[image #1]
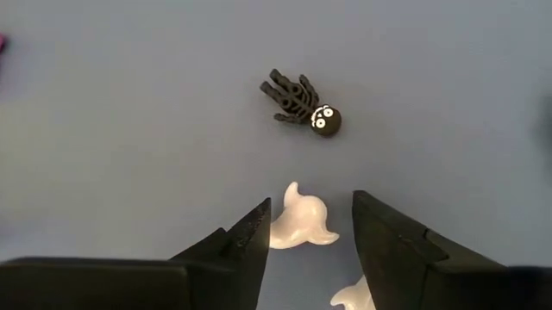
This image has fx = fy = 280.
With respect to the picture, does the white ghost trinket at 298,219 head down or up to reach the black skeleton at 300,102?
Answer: up
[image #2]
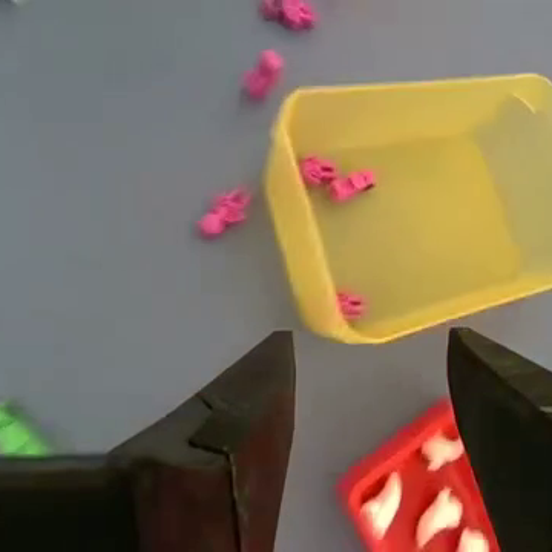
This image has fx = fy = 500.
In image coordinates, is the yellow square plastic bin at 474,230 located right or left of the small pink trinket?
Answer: right
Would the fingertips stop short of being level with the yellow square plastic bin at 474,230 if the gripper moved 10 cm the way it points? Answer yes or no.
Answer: yes
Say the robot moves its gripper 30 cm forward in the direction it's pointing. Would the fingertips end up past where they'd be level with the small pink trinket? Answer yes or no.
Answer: yes
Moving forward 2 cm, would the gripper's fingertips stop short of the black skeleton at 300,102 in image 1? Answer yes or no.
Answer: no
